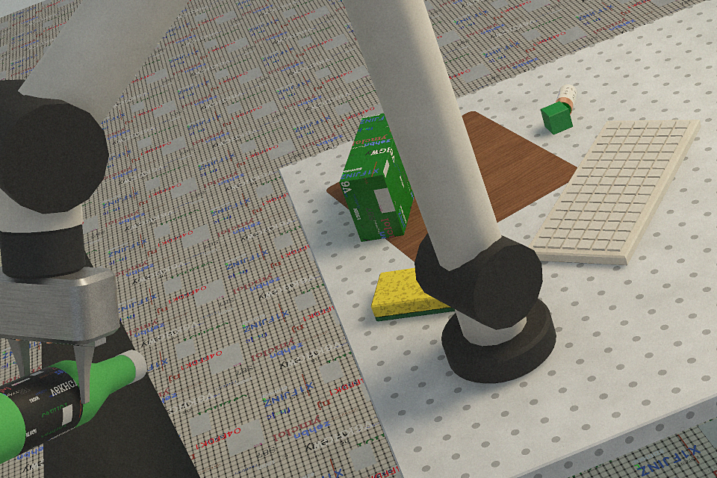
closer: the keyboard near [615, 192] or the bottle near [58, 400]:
the bottle
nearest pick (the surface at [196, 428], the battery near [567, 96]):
the battery near [567, 96]
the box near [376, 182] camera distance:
5 feet
